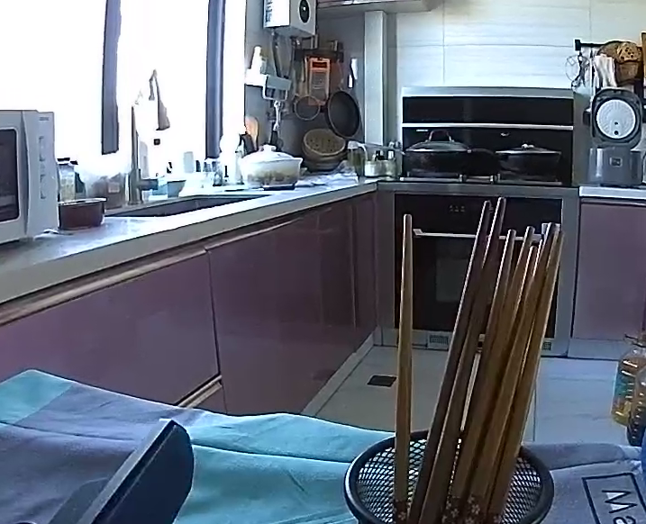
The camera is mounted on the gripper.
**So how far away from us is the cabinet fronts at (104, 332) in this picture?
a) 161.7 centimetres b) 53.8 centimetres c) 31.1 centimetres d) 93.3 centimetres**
d

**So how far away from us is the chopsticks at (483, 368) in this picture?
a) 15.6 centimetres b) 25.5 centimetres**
b

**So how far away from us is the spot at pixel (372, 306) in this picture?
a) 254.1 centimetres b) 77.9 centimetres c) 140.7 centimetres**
a

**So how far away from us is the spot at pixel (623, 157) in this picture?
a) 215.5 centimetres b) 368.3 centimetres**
a

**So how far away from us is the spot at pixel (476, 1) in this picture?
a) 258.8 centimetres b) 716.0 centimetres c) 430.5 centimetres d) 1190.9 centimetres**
a

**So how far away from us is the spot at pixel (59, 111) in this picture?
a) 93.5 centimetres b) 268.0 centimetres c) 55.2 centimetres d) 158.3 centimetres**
d

